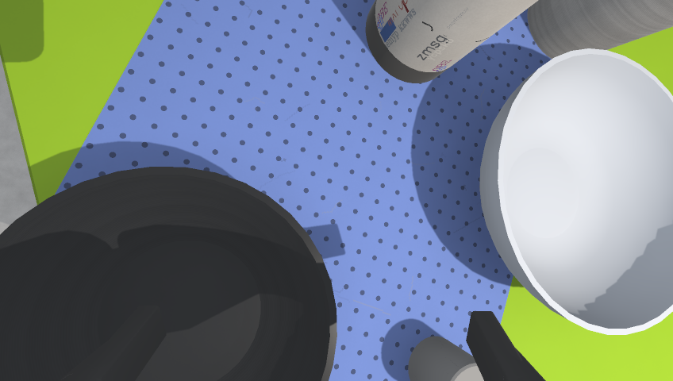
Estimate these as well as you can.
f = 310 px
Distance the end effector must still advance to come level with the point at (501, 93)? I need it in cm. Round it. -> 13
If I'm the end effector, what's the offset to the bowl at (586, 190) from my fingertips? I need it in cm. Round it. Positive means right and down and forward. -> (17, -1, 11)
Determine whether the gripper is lined up with the bowl at (175, 259) to a tolerance of 4 centimeters. -> No.
